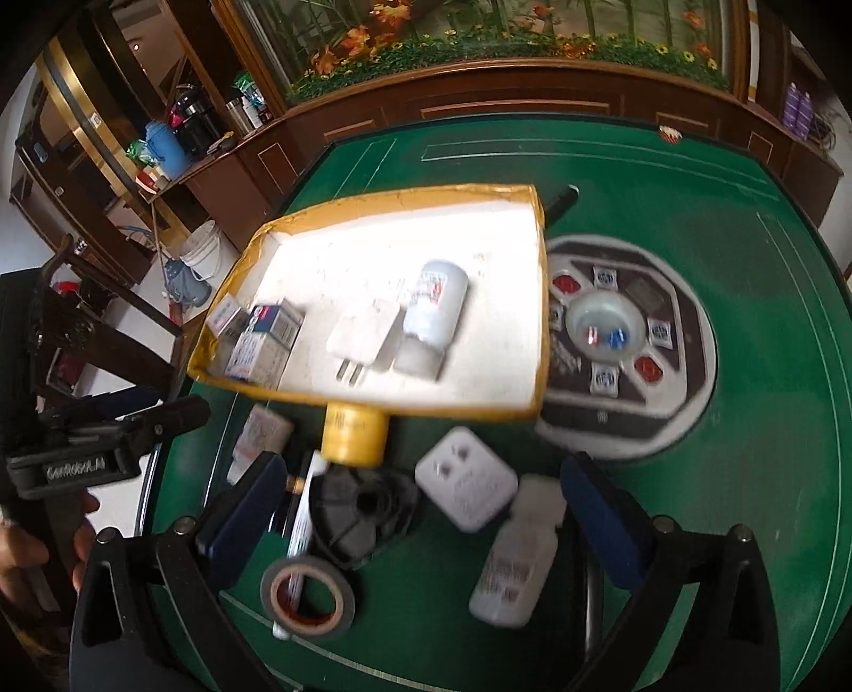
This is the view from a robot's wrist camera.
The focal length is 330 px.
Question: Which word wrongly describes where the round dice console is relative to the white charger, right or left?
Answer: Left.

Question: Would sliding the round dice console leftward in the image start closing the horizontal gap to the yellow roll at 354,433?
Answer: Yes.

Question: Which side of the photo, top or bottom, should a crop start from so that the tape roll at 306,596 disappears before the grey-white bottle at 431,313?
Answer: Bottom.

